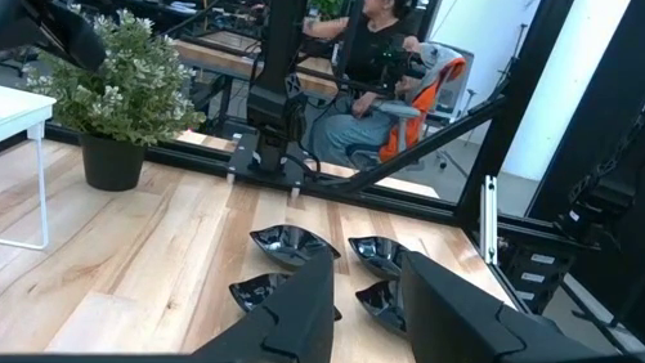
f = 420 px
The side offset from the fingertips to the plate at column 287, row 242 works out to 6.6 cm to the left.
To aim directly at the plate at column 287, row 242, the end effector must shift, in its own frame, down.
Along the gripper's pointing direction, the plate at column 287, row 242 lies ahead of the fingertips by 36.8 cm.
